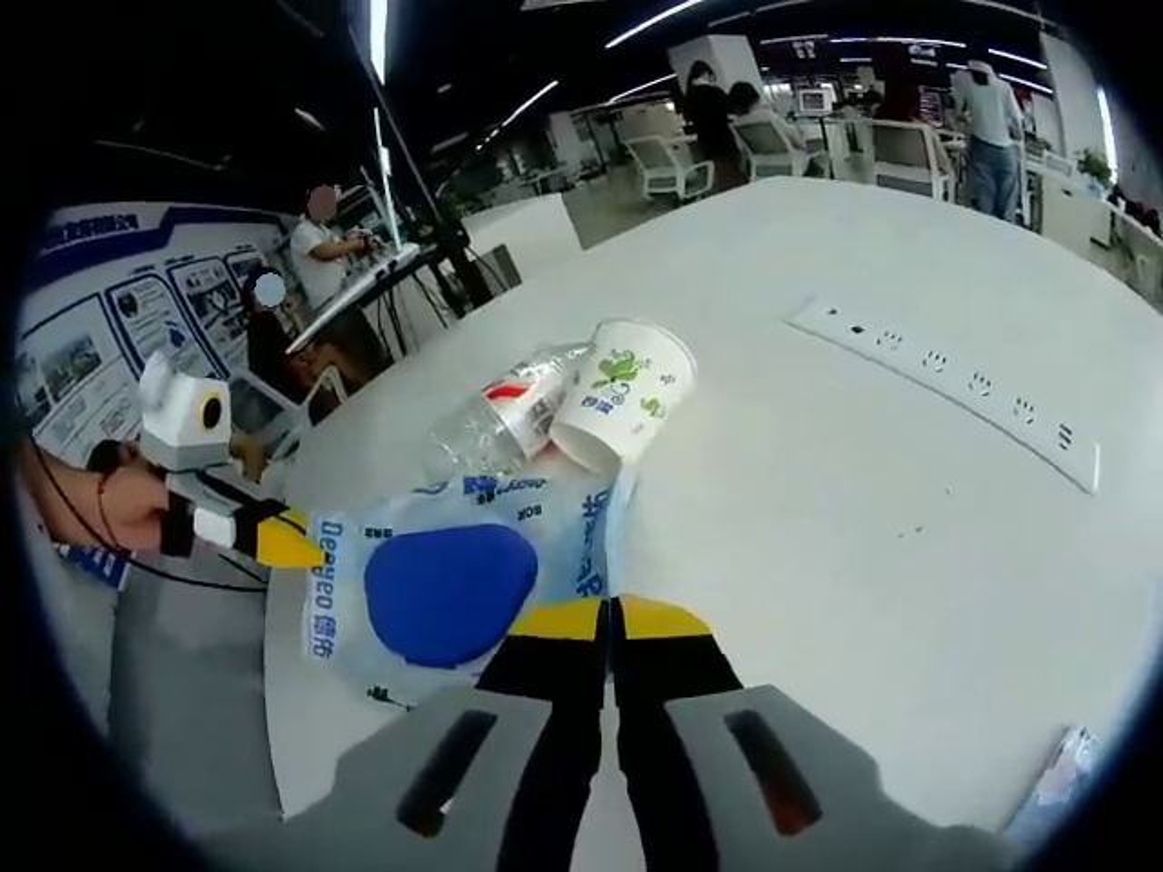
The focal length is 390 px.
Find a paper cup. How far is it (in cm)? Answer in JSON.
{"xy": [636, 376], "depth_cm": 21.2}
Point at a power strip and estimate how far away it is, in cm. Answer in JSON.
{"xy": [922, 371], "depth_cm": 19.6}
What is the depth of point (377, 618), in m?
0.166
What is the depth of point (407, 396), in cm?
44.5
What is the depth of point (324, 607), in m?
0.170
